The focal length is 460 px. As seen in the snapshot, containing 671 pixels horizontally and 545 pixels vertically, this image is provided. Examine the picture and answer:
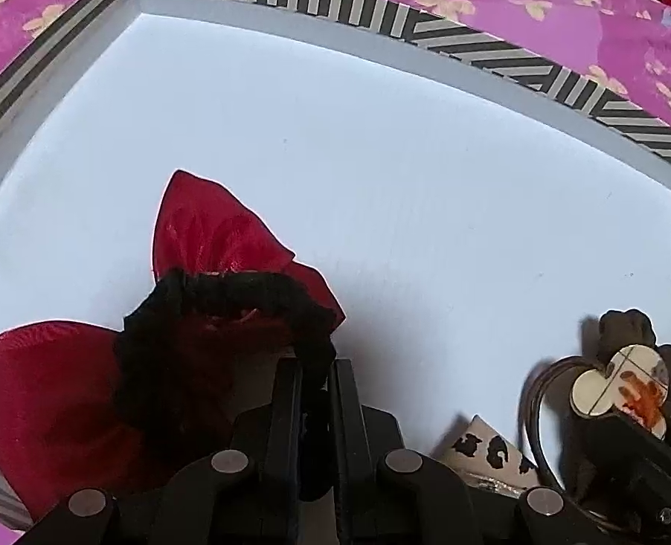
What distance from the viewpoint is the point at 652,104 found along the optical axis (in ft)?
0.861

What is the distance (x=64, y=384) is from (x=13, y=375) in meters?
0.013

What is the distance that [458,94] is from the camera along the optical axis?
20.5 centimetres

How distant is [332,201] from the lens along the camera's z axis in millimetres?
166

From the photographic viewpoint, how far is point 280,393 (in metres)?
0.102

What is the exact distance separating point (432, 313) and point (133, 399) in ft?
0.325

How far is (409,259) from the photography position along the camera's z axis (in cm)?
16.1

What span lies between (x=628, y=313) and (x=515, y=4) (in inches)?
8.72

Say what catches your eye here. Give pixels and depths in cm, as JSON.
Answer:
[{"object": "cream flower charm", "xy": [623, 389], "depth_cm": 12.1}, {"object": "red bow", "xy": [213, 233], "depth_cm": 13.8}, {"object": "leopard-print clip", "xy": [496, 453], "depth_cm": 11.7}, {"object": "black scrunchie", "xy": [228, 300], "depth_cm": 11.3}, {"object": "brown scrunchie", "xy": [626, 330], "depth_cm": 14.0}]

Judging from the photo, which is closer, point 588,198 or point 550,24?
point 588,198

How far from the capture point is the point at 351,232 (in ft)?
0.532

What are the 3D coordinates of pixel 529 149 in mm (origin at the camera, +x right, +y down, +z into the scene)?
(92, -58, 198)

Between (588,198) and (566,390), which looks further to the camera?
(588,198)

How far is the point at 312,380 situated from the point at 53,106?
0.163m

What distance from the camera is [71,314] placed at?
13.2 cm

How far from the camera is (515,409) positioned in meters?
0.142

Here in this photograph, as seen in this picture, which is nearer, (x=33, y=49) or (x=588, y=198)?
(x=33, y=49)

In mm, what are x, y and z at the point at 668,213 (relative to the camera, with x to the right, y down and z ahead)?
(183, -31, 201)
